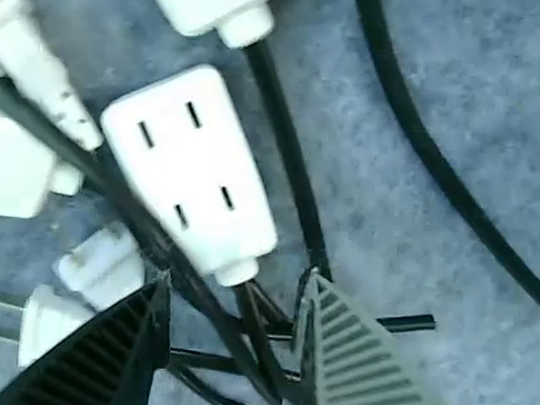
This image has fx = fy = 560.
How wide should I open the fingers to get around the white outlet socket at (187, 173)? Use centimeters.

2.8 centimeters

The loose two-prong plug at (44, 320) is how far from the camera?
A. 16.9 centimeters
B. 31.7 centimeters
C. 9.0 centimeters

A. 16.9 centimeters

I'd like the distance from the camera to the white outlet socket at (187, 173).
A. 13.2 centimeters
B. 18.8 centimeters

A. 13.2 centimeters

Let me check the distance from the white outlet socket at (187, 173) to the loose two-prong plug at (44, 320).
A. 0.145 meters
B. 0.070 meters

B. 0.070 meters

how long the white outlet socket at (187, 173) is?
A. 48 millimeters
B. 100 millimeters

A. 48 millimeters

